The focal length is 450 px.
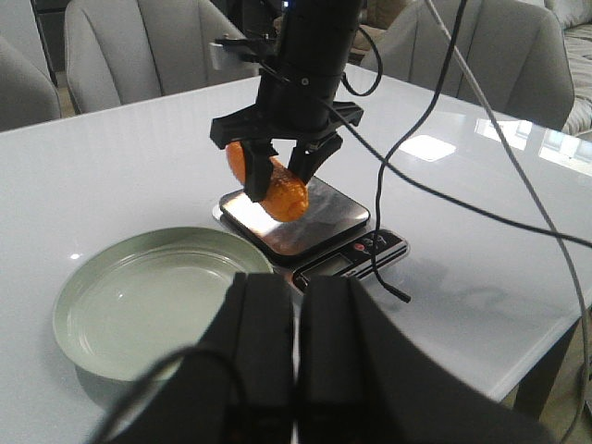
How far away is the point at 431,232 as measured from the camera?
0.554 metres

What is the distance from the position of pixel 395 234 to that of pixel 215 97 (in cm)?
55.1

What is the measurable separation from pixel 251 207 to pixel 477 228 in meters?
0.280

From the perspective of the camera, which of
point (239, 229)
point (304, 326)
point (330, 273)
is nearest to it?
point (304, 326)

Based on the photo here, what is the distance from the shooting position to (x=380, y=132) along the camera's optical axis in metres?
0.796

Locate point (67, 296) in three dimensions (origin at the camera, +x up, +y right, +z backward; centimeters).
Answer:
(-8.6, -20.7, -41.3)

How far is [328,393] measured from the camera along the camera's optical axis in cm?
7.7

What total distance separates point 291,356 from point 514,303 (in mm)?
440

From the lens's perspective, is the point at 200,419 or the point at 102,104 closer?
the point at 200,419

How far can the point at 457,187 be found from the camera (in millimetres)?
646

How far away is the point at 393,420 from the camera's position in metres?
0.062

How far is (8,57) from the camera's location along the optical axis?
915 millimetres

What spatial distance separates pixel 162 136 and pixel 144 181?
0.150 metres

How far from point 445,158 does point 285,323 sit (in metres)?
0.676

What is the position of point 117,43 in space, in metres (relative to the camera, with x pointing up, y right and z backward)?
(0.377, -0.430, -1.095)

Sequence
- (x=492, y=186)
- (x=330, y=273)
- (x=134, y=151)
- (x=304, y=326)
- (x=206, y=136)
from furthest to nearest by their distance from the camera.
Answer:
(x=206, y=136)
(x=134, y=151)
(x=492, y=186)
(x=330, y=273)
(x=304, y=326)

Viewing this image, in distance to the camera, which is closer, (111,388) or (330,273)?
(111,388)

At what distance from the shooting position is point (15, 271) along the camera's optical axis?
18.79 inches

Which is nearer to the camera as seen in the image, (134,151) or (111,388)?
(111,388)

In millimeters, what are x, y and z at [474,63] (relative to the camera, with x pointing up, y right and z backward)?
(333, 427, -1101)

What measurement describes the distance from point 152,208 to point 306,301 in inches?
20.21

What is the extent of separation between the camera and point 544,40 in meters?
0.981

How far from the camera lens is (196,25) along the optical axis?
1.175 metres
